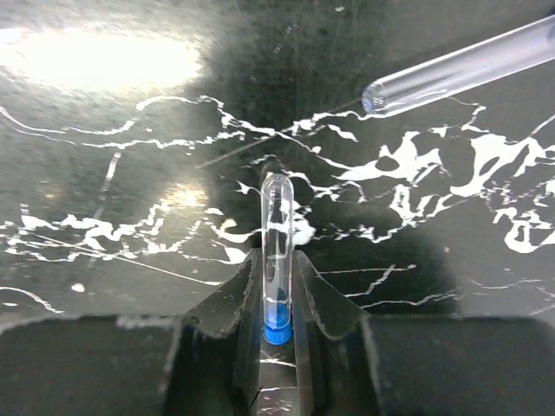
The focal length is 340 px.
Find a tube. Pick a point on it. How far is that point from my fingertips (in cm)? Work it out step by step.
Where the fingertips would meet: at (276, 256), depth ≈ 14.9 cm
Tube: at (526, 47), depth ≈ 11.0 cm
Ahead = object depth - fingertip depth = 11.0 - 14.9 = -3.9 cm
Right of the fingertips ≈ 8.3 cm
Down from the fingertips ≈ -7.3 cm
Total distance = √(ahead² + right² + down²) = √((-3.9)² + 8.3² + (-7.3)²) = 11.7 cm
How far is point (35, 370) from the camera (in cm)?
3.1
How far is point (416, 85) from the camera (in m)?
0.114
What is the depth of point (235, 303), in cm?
8.7
